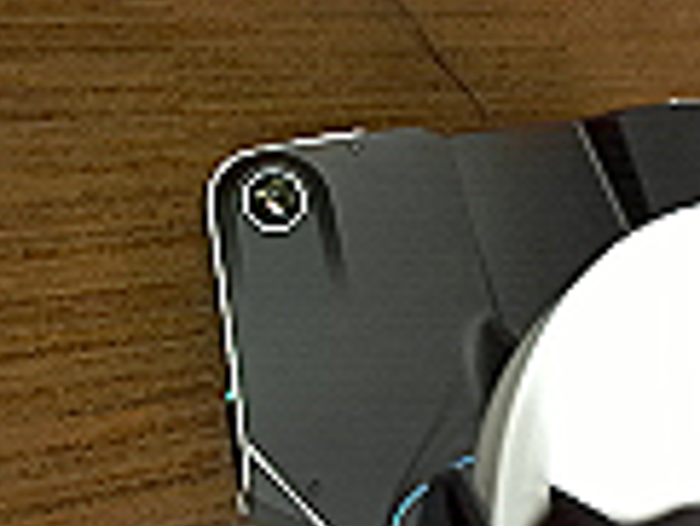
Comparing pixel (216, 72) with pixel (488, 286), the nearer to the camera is pixel (488, 286).
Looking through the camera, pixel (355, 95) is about 622 mm away.
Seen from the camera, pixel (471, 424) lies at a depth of 425 mm.
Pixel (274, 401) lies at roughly 420 mm from the camera.
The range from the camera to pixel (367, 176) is 480 mm.
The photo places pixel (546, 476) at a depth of 120 mm.
